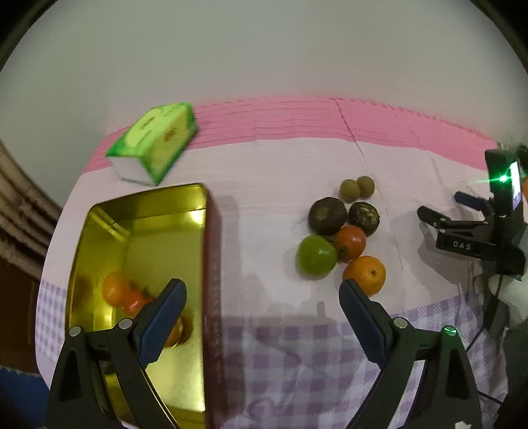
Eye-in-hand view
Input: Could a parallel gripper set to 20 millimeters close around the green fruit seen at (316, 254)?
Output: no
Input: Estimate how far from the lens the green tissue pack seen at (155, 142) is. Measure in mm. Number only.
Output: 232
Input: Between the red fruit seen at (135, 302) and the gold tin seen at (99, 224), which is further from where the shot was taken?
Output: gold tin
